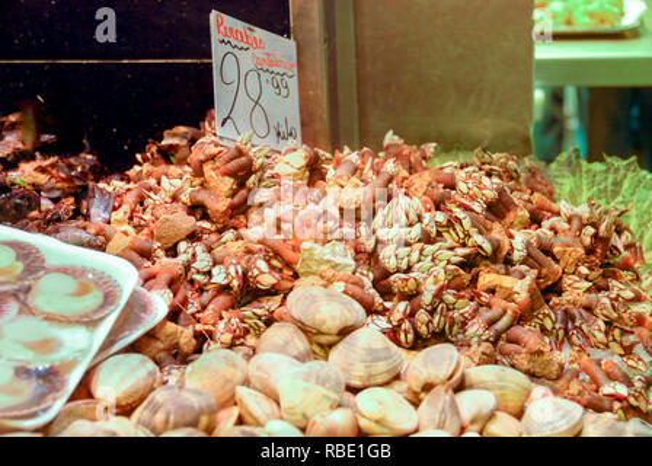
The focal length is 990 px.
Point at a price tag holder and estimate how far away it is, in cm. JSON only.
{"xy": [253, 83], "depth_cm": 101.8}
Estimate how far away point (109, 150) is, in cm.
110.0
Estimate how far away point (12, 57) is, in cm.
106.3
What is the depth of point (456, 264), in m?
0.81
